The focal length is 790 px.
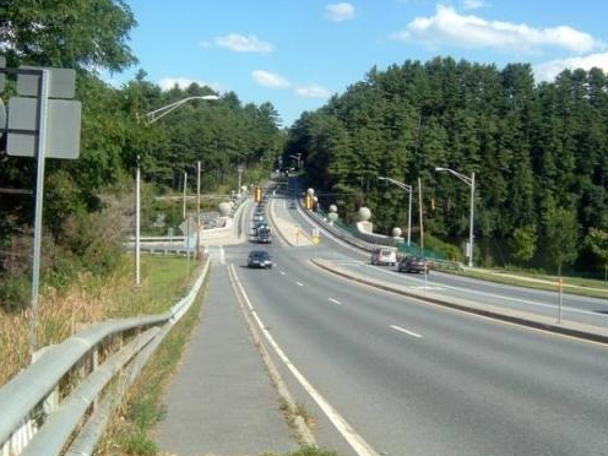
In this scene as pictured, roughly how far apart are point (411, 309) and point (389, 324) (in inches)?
225

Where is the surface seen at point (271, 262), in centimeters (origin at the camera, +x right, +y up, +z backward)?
(-273, -294, -6662)

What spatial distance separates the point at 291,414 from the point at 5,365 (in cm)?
361

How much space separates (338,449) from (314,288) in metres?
34.9

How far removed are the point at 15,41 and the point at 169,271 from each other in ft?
116

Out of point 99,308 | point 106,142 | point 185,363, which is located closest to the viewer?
point 99,308

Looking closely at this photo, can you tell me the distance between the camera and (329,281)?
49846 millimetres

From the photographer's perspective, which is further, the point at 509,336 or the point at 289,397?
the point at 509,336

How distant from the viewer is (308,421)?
29.1ft

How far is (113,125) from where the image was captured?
1762 centimetres

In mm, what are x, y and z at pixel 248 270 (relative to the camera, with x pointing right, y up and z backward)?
(-4379, -3320, -62212)

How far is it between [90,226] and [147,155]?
48.8 feet

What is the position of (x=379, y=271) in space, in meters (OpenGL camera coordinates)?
(5.86, -3.38, -61.57)

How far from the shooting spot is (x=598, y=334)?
58.6 feet

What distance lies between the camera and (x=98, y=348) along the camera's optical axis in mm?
7341

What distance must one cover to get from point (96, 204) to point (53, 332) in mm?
13868

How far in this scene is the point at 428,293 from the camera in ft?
117

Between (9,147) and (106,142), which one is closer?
(9,147)

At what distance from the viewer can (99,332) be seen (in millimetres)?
6314

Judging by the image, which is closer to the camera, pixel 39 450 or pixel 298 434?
pixel 39 450

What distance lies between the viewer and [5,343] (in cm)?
656

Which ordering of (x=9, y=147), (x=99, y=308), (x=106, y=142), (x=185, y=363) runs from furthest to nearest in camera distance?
(x=106, y=142) → (x=185, y=363) → (x=99, y=308) → (x=9, y=147)

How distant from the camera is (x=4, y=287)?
76.8ft
